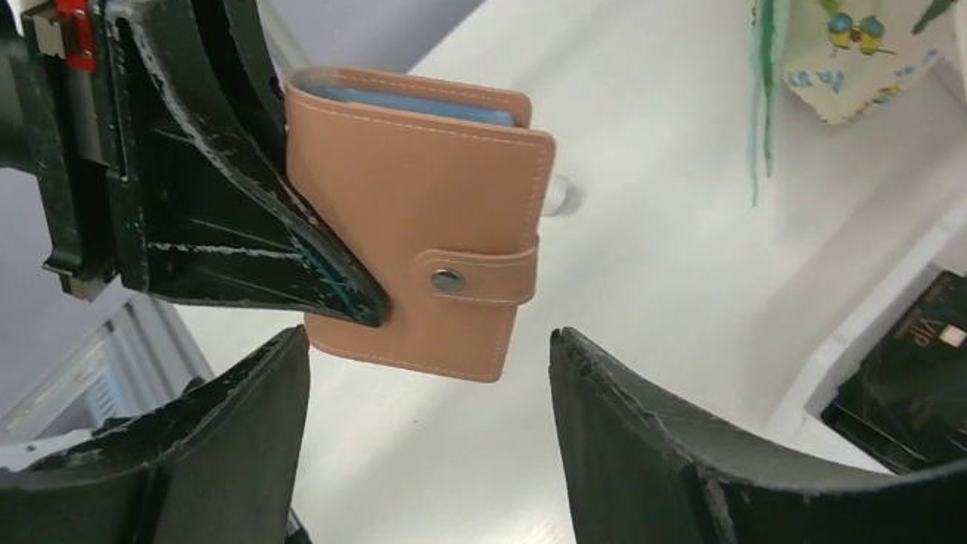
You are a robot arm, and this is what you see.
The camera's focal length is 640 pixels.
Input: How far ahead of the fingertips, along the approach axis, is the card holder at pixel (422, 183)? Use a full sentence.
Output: In the pointing direction, the distance still to close between the jaws and the card holder is 2.2 inches.
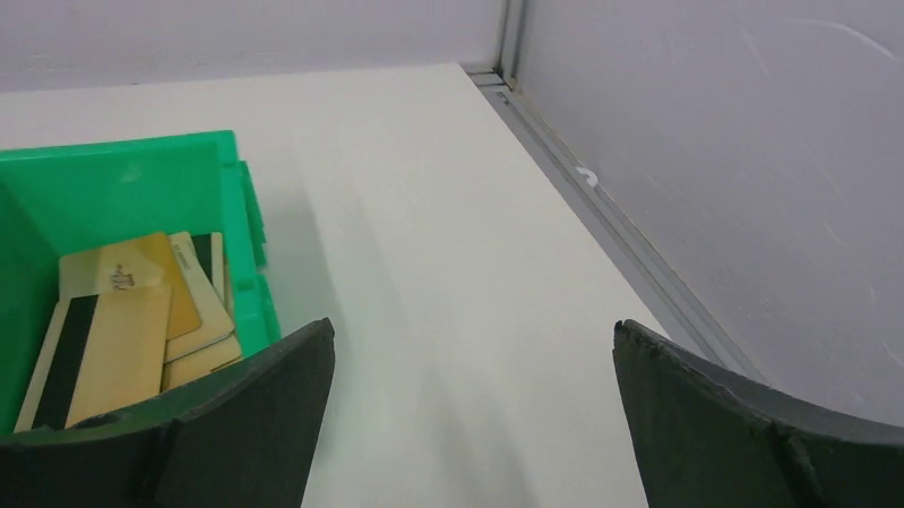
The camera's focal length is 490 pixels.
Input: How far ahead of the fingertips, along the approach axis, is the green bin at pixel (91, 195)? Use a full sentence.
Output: In the pointing direction, the distance still to close between the jaws and the green bin is 4.6 inches.
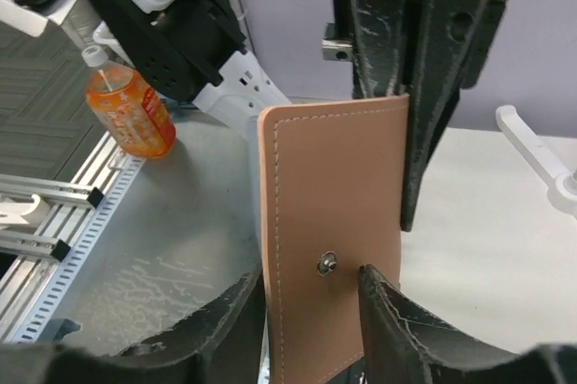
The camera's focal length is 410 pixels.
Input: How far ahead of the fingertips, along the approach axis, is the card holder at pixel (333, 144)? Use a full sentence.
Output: In the pointing direction, the distance still to close between the jaws and the card holder is 0.7 inches.
